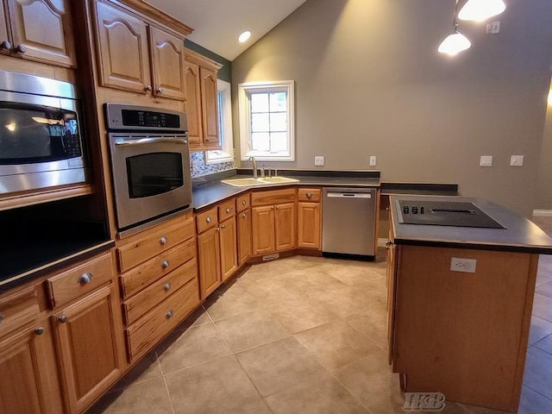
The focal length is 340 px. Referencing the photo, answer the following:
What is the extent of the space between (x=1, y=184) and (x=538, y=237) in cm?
237

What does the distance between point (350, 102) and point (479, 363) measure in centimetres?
313

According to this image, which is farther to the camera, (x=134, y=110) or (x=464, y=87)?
(x=464, y=87)

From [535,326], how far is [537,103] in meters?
2.41

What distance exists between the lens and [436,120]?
152 inches

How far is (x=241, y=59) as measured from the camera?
4293mm

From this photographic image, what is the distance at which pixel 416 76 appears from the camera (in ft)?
12.6

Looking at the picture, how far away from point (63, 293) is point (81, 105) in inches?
35.5

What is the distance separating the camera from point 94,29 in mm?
1647

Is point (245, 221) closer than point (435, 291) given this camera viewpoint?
No

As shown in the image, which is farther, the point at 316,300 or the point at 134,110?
the point at 316,300

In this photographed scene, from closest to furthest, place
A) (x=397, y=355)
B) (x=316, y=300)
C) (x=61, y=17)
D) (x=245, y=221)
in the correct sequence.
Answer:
(x=61, y=17) < (x=397, y=355) < (x=316, y=300) < (x=245, y=221)

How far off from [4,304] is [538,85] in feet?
15.5

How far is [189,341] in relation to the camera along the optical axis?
239 cm

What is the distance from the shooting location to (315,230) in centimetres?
396

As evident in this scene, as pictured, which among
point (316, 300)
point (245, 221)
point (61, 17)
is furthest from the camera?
point (245, 221)

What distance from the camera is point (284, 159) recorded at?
4410 millimetres

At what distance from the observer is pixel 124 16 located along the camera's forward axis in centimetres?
185

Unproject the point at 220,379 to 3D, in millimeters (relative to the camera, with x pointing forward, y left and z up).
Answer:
(2012, 331, -1030)

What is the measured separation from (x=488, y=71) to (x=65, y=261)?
4.23 meters

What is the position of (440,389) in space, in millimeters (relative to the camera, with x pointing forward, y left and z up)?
(1833, -892, -990)

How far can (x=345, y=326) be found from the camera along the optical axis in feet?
8.36

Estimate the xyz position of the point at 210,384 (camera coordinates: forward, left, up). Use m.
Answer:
(1.98, 0.39, -1.04)
